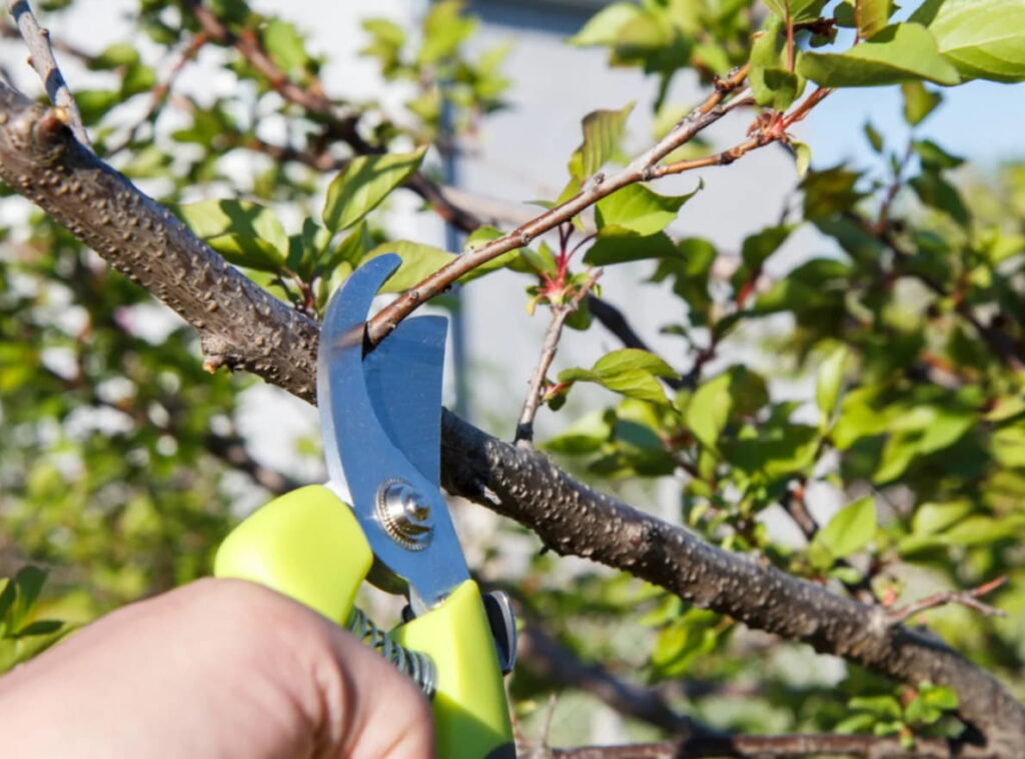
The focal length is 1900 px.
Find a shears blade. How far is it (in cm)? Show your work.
Pixel: (387, 435)
Edges: (356, 269), (424, 604)
Size in the image = √((424 − 356)² + (604 − 269)²) = 342 px
Actual size ≈ 8.4 cm
Depth = focal length × actual size ÷ size in the image = 1900 × 8.4 ÷ 342 = 46.7 cm
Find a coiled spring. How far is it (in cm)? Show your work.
Pixel: (394, 651)
Edges: (348, 615), (435, 685)
Size in the image = √((435 − 348)² + (685 − 615)²) = 112 px
Actual size ≈ 2.6 cm
Depth = focal length × actual size ÷ size in the image = 1900 × 2.6 ÷ 112 = 44.1 cm
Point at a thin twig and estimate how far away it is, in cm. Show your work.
Pixel: (567, 207)
Edges: (367, 333), (745, 90)
Size in the image = √((745 − 367)² + (333 − 90)²) = 449 px
Actual size ≈ 11.2 cm
Depth = focal length × actual size ÷ size in the image = 1900 × 11.2 ÷ 449 = 47.4 cm
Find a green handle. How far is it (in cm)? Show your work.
Pixel: (463, 676)
Edges: (444, 600), (483, 758)
Size in the image = √((483 − 444)² + (758 − 600)²) = 163 px
Actual size ≈ 3.8 cm
Depth = focal length × actual size ÷ size in the image = 1900 × 3.8 ÷ 163 = 44.3 cm
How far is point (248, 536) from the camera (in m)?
0.415
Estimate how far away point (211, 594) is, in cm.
38.8
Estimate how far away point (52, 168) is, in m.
0.423
